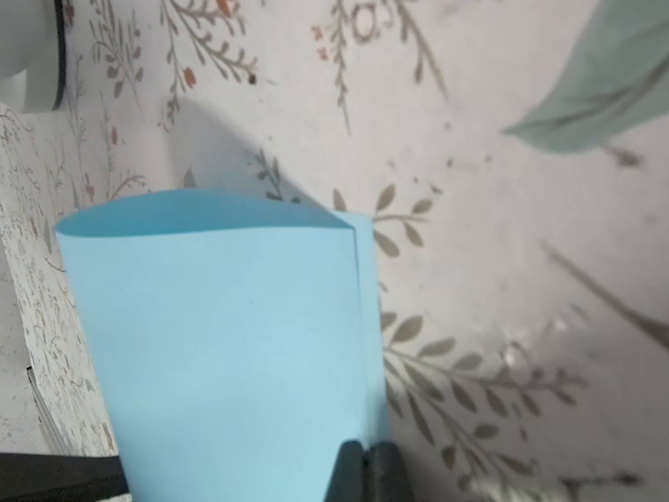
How much distance separates the camera from pixel (152, 360)?
[a] 7.1 cm
[b] 11.8 cm
Answer:
b
Do you think pixel (446, 86) or pixel (89, 133) is closer to the camera?
[a] pixel (446, 86)
[b] pixel (89, 133)
Answer:
a
I'd like to know which is nearer the camera: pixel (379, 449) or pixel (435, 76).
[a] pixel (435, 76)
[b] pixel (379, 449)
Answer:
a
Guess how far pixel (365, 413) is from the lens.
[a] 6.3 cm
[b] 9.9 cm
Answer:
b
Looking at this photo, what's the depth of pixel (542, 331)?
[a] 2.4 cm
[b] 3.9 cm
[c] 6.4 cm
Answer:
c
